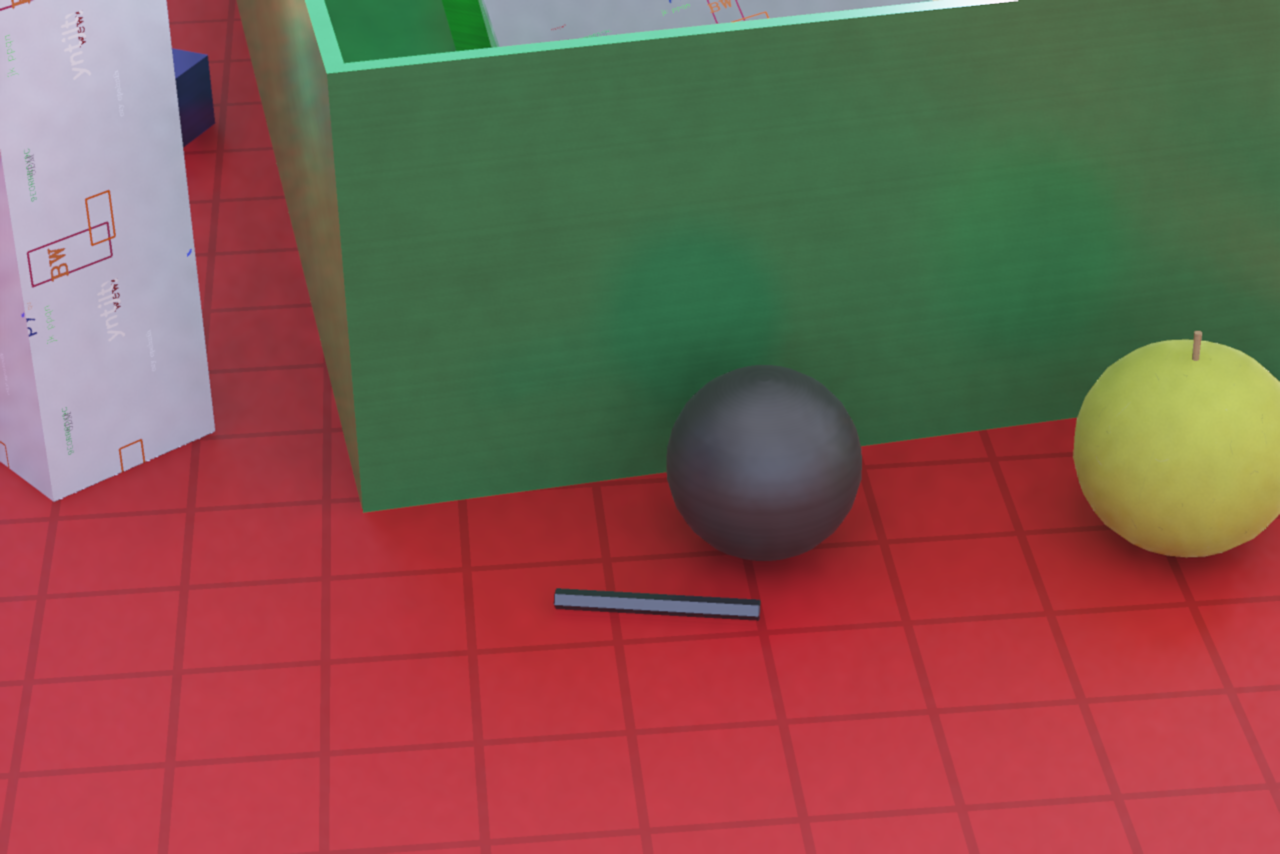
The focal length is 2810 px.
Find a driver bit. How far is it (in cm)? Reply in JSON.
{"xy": [657, 604], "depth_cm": 93.8}
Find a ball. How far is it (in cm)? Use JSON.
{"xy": [764, 463], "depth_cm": 92.4}
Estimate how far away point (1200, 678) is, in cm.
90.6
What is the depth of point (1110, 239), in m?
1.005
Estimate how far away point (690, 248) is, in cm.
97.0
